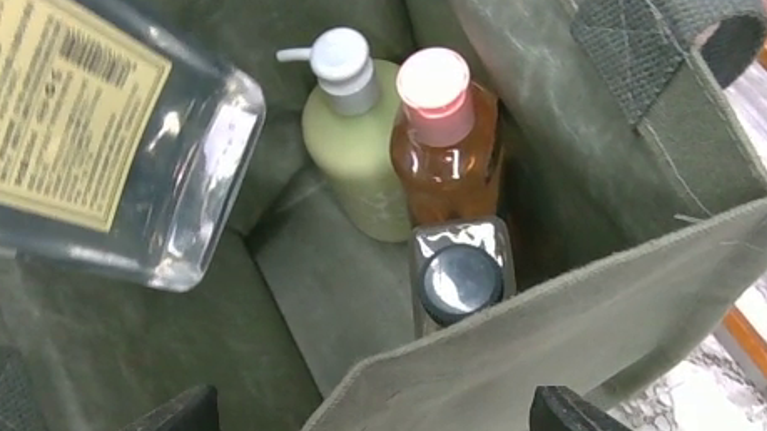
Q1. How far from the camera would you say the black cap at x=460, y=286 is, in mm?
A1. 273 mm.

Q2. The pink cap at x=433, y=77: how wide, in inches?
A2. 1.1 in, roughly.

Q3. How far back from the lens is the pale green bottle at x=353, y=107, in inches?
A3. 13.7 in.

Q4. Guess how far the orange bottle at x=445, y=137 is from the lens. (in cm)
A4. 28.9 cm, roughly.

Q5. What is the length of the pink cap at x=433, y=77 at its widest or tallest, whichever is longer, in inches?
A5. Roughly 1.6 in.

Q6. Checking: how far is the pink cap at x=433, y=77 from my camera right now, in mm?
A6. Looks like 273 mm.

